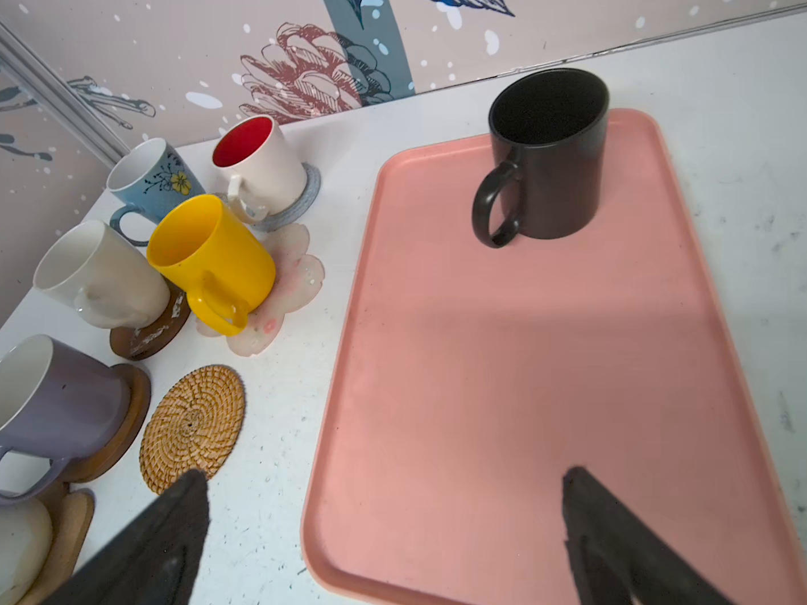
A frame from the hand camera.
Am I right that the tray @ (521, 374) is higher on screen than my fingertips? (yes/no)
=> yes
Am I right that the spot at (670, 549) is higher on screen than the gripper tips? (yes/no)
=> no
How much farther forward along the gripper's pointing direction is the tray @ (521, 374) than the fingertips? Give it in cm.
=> approx. 15.1 centimeters
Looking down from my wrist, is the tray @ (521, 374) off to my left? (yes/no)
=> no
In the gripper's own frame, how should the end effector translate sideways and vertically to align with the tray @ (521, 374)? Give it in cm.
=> 10.0 centimeters right and 10.1 centimeters down
